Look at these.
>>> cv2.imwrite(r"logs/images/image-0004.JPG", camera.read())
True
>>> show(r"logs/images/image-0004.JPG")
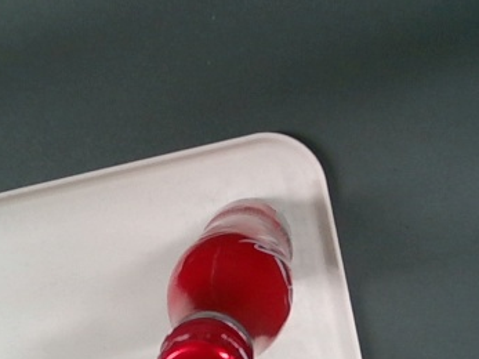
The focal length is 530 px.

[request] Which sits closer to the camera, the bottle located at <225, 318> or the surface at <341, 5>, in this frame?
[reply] bottle located at <225, 318>
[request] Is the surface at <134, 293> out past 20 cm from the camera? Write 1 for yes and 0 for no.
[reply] 1
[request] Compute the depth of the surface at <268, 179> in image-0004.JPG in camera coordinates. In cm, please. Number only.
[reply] 31.8
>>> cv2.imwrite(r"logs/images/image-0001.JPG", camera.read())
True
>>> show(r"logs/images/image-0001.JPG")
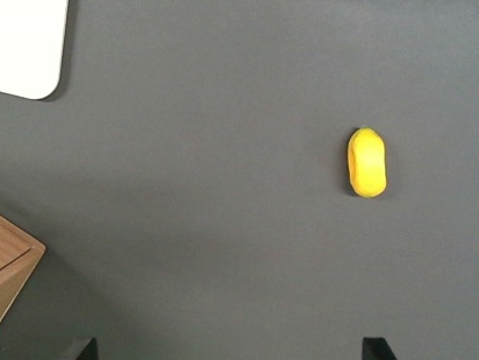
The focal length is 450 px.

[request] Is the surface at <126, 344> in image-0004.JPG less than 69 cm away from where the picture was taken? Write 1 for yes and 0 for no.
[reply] 1
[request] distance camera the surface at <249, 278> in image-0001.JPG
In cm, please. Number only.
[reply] 62.3
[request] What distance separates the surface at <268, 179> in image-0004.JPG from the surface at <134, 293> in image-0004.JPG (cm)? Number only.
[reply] 11.0
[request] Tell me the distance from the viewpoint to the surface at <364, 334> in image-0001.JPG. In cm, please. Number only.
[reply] 63.2
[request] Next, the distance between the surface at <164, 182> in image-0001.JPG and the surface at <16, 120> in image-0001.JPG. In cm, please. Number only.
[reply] 20.6
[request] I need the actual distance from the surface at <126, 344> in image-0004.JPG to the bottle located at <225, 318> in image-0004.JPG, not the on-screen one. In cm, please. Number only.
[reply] 18.0
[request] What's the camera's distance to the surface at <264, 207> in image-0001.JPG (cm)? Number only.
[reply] 59.8
